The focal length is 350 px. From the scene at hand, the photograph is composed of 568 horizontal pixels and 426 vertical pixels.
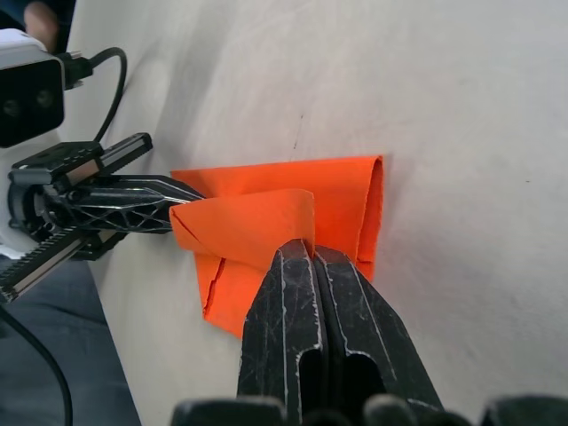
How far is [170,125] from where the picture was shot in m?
0.232

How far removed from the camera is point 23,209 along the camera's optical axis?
0.182 meters

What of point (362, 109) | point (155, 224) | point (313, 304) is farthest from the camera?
point (155, 224)

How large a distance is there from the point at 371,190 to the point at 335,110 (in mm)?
38

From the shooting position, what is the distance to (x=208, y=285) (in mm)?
167

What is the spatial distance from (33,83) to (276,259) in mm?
170

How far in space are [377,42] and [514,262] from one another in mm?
86

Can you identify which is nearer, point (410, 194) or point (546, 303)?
point (546, 303)

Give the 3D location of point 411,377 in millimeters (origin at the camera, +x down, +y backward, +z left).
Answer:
(27, -56, -20)

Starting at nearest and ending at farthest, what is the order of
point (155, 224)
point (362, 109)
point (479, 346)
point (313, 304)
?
point (313, 304)
point (479, 346)
point (362, 109)
point (155, 224)

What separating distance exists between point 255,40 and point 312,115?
6.3 cm

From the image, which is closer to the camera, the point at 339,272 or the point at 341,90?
the point at 339,272

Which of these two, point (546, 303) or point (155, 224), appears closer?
point (546, 303)

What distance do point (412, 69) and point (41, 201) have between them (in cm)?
18.9

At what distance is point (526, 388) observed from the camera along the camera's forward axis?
84mm

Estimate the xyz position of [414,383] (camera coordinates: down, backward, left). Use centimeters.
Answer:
(2.7, -5.5, -2.1)

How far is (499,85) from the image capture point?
3.74 inches

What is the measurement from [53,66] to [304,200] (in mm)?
166

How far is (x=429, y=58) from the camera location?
0.110 m

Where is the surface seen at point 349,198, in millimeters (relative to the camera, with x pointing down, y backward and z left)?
(-4, -118, -21)

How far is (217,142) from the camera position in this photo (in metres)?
0.189

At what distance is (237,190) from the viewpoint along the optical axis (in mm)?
162

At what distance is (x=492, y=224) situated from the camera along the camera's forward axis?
0.092 metres
